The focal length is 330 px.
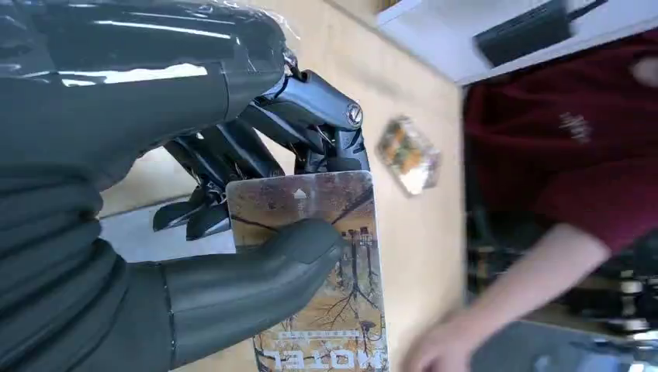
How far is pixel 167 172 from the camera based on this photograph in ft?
0.70

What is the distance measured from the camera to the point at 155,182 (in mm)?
208

